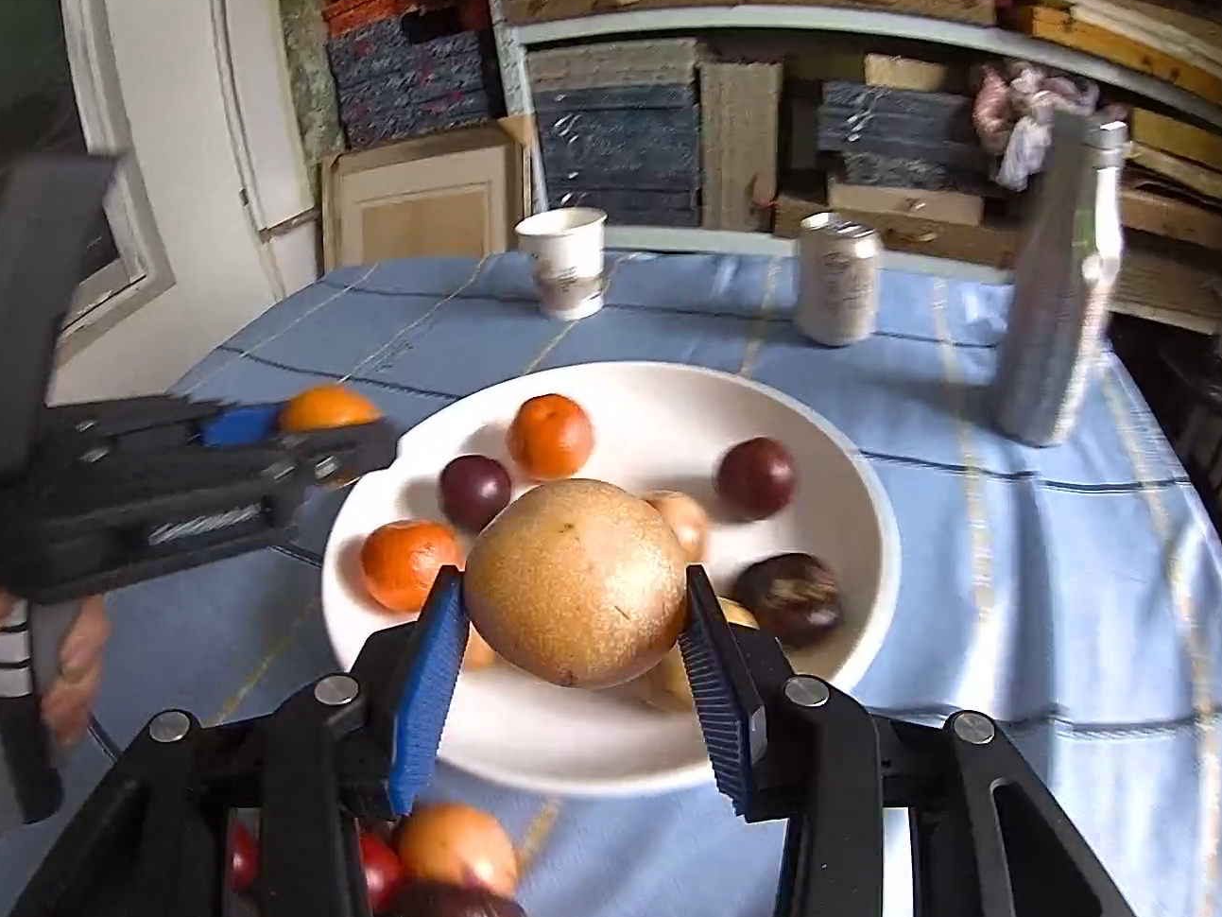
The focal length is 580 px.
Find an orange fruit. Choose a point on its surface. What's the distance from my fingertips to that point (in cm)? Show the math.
Where the fingertips would meet: at (579, 594), depth ≈ 12.9 cm
Orange fruit: at (552, 431), depth ≈ 29.1 cm
Forward = object depth − fingertip depth = 29.1 − 12.9 = 16.2 cm
Right of the fingertips ≈ -1.2 cm
Down from the fingertips ≈ -3.8 cm
Distance = √(forward² + right² + down²) = √(16.2² + (-1.2)² + (-3.8)²) = 16.7 cm
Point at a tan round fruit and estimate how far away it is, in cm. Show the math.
Location: (578, 572)
Edge pixels: (481, 534), (679, 633)
Apparent span = √((679 − 481)² + (633 − 534)²) = 221 px
Real span ≈ 4.3 cm
Depth = focal length × real span ÷ apparent span = 580 × 4.3 ÷ 221 = 11.3 cm
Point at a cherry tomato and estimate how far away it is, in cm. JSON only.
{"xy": [379, 862], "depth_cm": 13.5}
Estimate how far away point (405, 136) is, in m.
1.393
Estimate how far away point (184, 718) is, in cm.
6.2
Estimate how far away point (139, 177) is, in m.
0.983
